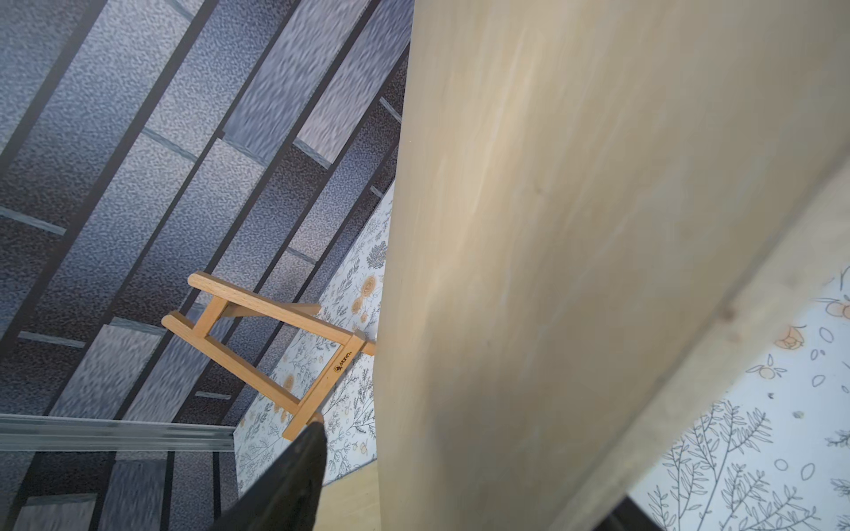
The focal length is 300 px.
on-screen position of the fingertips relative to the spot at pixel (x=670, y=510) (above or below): Above
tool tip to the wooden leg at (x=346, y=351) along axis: 28.3 centimetres
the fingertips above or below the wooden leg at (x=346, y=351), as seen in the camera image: Below
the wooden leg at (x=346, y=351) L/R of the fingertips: Left
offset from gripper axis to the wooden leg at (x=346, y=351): 12.4 centimetres to the left; 22.5 centimetres down
